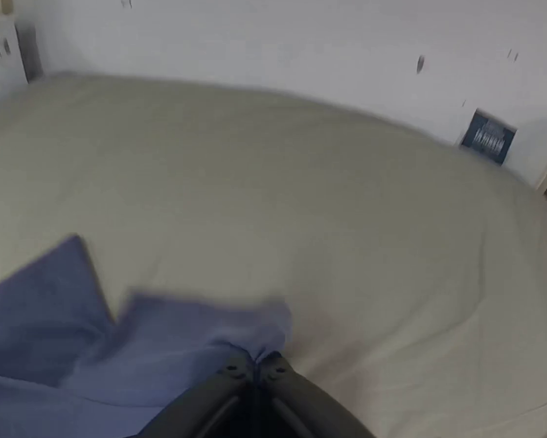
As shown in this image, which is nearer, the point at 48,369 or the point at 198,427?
the point at 198,427

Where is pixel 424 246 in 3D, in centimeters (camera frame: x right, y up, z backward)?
(23.0, -3.9, -38.3)

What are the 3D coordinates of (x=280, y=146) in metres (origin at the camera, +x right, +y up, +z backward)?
(0.014, 0.139, -0.526)

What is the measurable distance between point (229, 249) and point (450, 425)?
0.336 meters

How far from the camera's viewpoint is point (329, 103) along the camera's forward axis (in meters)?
0.813

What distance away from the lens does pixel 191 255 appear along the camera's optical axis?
12.79 inches

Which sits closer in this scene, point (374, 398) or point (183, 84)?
point (374, 398)

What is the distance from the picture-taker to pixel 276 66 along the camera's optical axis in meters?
0.777

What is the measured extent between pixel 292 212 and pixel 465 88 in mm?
721

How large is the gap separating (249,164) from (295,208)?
12.5cm

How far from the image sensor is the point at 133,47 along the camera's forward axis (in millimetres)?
812

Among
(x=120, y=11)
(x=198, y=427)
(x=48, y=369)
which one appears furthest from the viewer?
(x=120, y=11)

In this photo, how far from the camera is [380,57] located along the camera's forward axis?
0.683 metres

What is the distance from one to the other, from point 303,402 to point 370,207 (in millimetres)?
396

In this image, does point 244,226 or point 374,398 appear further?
point 244,226

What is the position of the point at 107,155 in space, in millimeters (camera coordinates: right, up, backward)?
(-310, 123, -456)

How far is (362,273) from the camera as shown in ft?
1.105

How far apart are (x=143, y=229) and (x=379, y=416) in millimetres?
356

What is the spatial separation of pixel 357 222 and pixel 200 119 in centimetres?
40.8

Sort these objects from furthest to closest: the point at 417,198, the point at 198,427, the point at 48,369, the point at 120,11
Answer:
the point at 120,11 > the point at 417,198 > the point at 48,369 > the point at 198,427

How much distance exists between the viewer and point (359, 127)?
65.0cm

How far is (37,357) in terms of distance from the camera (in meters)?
0.196

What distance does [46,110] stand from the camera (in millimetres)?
605
